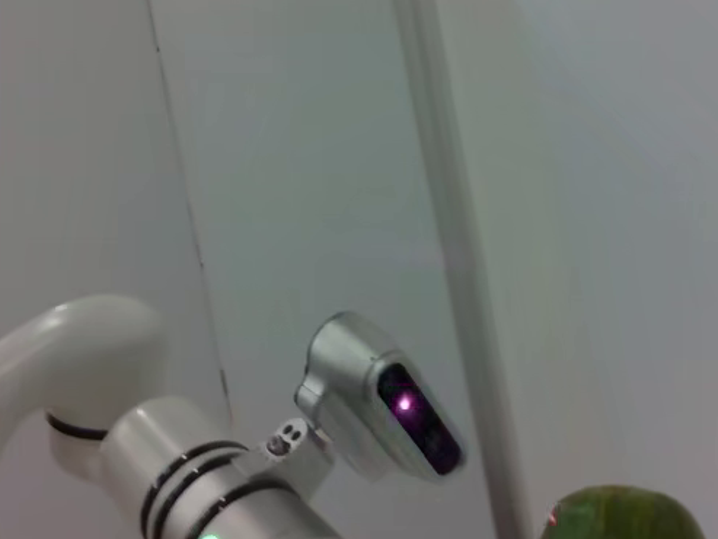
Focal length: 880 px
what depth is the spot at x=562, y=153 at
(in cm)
85.7 centimetres.

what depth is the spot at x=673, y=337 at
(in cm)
72.2 centimetres.

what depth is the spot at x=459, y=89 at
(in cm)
116.2 centimetres.

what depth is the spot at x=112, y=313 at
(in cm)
50.8 centimetres.

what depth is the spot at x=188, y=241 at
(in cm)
134.5 centimetres.

